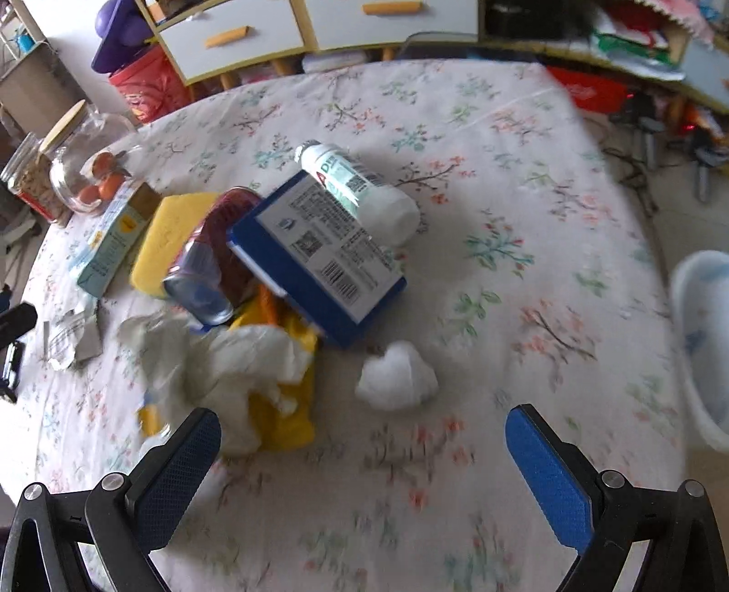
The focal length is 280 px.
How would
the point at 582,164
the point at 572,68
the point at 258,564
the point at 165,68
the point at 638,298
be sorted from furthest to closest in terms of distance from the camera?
the point at 165,68
the point at 572,68
the point at 582,164
the point at 638,298
the point at 258,564

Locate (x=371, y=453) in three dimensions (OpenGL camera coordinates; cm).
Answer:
(0.4, -7.5, -15.1)

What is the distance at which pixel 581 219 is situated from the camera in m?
0.184

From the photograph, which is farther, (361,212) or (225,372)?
(361,212)

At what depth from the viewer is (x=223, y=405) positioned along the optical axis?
13.0cm

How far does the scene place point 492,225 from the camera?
0.193 m

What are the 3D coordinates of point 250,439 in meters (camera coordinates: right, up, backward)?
(-0.056, -0.066, -0.141)

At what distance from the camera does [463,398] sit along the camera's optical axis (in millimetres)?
155

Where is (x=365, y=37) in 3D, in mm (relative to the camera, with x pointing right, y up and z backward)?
(3, 610, -538)

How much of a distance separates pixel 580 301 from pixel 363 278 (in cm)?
13.2

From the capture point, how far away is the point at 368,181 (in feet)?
0.610

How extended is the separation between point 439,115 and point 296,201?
183mm

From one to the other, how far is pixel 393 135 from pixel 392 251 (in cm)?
12.0

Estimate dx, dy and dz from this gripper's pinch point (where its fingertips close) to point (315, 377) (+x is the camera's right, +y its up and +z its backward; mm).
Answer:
(-27, -3, -43)

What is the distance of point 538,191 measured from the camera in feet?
0.651

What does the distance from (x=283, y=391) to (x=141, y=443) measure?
0.127 m

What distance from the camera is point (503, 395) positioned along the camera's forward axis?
151 mm

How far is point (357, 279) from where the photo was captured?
0.165 m

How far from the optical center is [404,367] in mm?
157

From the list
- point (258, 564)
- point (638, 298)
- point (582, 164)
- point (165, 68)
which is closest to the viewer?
point (258, 564)

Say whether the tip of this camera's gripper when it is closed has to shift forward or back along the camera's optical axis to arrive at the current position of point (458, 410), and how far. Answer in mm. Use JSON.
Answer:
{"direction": "forward", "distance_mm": 23}

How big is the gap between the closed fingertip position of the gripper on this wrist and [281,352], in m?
0.046

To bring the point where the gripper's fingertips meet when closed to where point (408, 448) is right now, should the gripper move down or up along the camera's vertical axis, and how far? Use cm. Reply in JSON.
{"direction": "down", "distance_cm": 3.6}

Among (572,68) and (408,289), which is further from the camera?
(572,68)

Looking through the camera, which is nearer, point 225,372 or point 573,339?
point 225,372

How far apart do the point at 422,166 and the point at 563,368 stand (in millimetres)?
172

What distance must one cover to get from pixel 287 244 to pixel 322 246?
0.018 m
